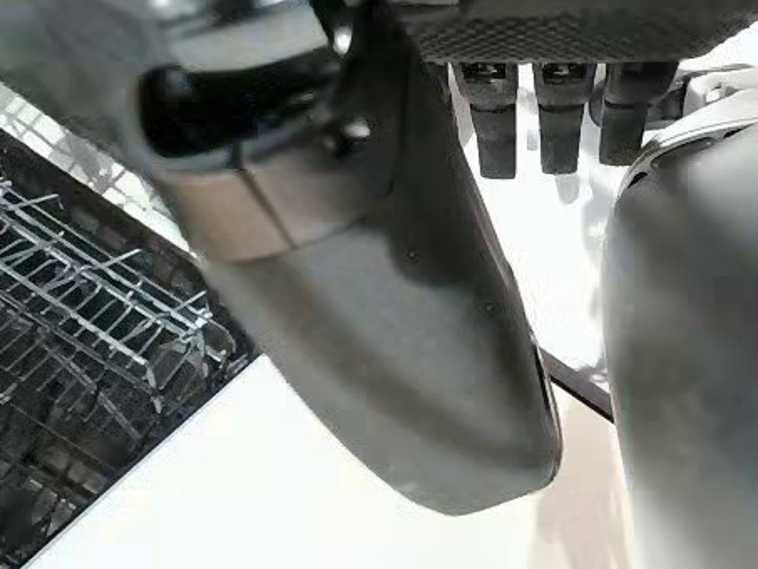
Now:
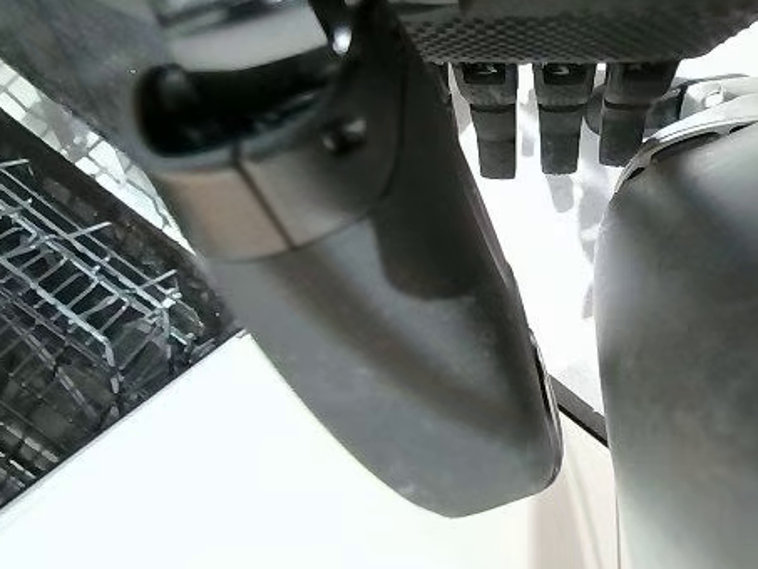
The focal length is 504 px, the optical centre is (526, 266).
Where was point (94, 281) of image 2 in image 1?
[129, 307]
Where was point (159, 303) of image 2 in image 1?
[192, 324]
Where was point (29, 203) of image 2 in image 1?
[61, 236]
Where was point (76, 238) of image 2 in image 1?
[109, 267]
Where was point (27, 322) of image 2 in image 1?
[68, 350]
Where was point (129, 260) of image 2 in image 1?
[160, 284]
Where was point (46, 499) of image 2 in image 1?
[100, 521]
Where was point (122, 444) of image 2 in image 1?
[167, 464]
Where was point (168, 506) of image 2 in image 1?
[212, 521]
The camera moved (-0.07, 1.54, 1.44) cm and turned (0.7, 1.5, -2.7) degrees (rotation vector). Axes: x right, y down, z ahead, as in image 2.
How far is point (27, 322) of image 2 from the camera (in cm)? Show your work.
In image 1: (68, 350)
Lens distortion: small
With the camera's turn undone = (68, 350) rotated by (-0.7, -1.5, 2.7) degrees = (39, 336)
Disparity in y = 336 - 322 = 14 px
Pixels from centre = 336 - 266 = 70 px
Depth = (focal length * move down - pixels from centre * move ahead) / disparity = (504 * 1.54 - 70 * 1.44) / 14 = (776.16 - 100.8) / 14 = 675.36 / 14 = 48.2 cm
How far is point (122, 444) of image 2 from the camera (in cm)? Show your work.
In image 1: (167, 464)
Lens distortion: small
With the camera's turn undone = (167, 464) rotated by (-0.7, -1.5, 2.7) degrees = (136, 457)
Disparity in x = 136 - 122 = 14 px
Pixels from centre = 136 - 526 = -390 px
Depth = (focal length * move right - pixels from centre * move ahead) / disparity = (504 * (-0.07) - (-390) * 1.44) / 14 = (-35.28 - (-561.6)) / 14 = 526.32 / 14 = 37.6 cm
